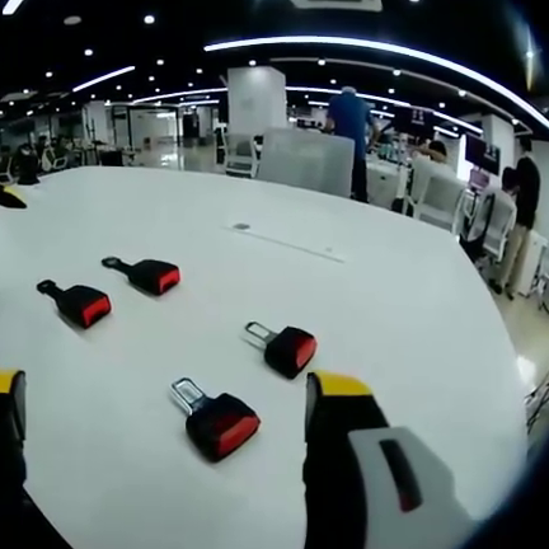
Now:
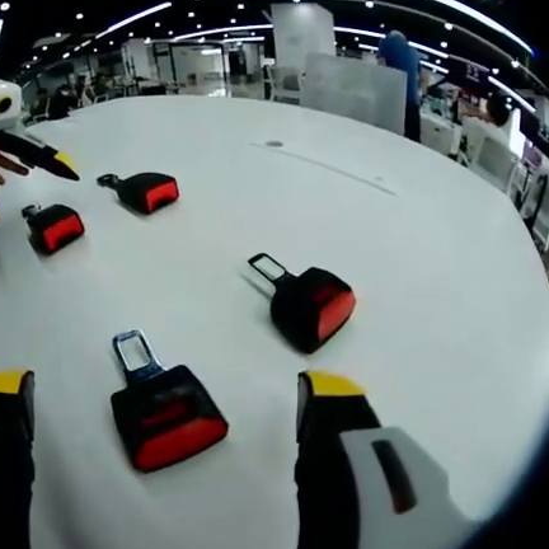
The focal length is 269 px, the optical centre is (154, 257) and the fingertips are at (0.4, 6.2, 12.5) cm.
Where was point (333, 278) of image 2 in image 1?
[302, 332]
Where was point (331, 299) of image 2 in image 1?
[302, 344]
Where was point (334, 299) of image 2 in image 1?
[304, 343]
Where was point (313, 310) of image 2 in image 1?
[292, 352]
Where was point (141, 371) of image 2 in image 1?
[199, 401]
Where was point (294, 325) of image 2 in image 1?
[281, 363]
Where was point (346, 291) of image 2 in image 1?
[310, 338]
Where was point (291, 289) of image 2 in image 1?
[276, 342]
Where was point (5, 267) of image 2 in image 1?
[44, 337]
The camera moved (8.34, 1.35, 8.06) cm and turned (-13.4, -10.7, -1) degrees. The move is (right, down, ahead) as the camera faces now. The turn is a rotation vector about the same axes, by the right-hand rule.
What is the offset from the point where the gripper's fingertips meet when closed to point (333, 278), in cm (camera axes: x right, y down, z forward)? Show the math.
Same point in image 1: (302, 332)
Lens distortion: significant, but it mostly cancels in the depth
With the camera's turn undone = (302, 332) rotated by (13.4, 10.7, 1) degrees = (367, 276)
Shift in x = 367 - 333 = 34 px
Pixels from centre = 367 - 154 = 213 px
Depth = (focal length · move right - pixels from centre · move ahead) / shift = (269 · 8.34 - 213 · 8.06) / 34 = (2243.46 - 1716.78) / 34 = 526.68 / 34 = 15.5 cm
Right of the camera ≈ 12.4 cm
Down from the camera ≈ 1.5 cm
Offset = (right, down, depth) - fingertips = (12.4, 1.5, 15.5) - (0.4, 6.2, 12.5) = (12.0, -4.7, 3.0) cm
Between the fingers? no
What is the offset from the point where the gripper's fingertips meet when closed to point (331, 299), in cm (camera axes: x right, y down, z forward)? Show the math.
Same point in image 1: (302, 344)
Lens distortion: too large to triangulate
Depth by eye ≈ 13.6 cm
Right of the camera ≈ 10.7 cm
Down from the camera ≈ 2.6 cm
Offset = (right, down, depth) - fingertips = (10.7, 2.6, 13.6) - (0.4, 6.2, 12.5) = (10.3, -3.6, 1.1) cm
Between the fingers? no
